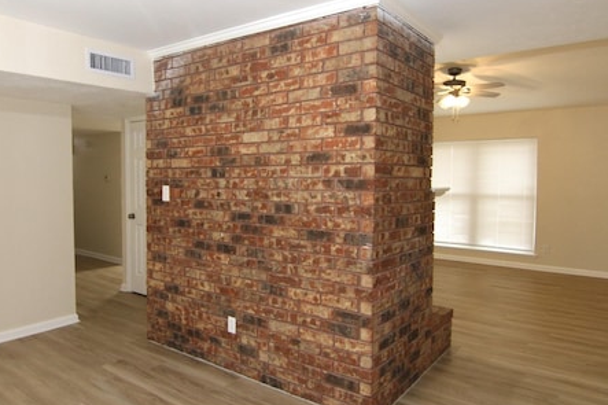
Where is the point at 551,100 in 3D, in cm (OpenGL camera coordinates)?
(318, 132, -580)

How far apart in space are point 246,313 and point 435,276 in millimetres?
3961

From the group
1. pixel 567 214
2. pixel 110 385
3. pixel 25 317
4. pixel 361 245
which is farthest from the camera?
pixel 567 214

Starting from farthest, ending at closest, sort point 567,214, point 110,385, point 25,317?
point 567,214
point 25,317
point 110,385

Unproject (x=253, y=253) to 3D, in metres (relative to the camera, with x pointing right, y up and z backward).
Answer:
(-0.34, -0.33, -2.86)

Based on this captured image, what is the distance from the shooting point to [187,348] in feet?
10.9

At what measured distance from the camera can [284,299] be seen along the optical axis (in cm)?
274

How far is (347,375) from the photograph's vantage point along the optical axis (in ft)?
8.33

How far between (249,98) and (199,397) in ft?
6.32

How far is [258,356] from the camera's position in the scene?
9.50ft

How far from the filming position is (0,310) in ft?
11.7

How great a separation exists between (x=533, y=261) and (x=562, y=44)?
4431 mm

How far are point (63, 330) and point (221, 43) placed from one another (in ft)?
9.55

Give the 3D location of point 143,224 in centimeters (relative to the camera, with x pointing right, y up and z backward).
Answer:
(-187, -25, -496)

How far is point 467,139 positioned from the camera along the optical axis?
23.9 ft

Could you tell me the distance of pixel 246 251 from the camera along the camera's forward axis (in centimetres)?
289

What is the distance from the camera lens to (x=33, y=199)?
3765mm

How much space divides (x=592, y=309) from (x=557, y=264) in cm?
190

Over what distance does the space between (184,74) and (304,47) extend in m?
1.09

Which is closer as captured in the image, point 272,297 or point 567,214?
point 272,297

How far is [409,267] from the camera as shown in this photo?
9.33ft

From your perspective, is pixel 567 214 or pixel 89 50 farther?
pixel 567 214

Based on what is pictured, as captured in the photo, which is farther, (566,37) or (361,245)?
(566,37)
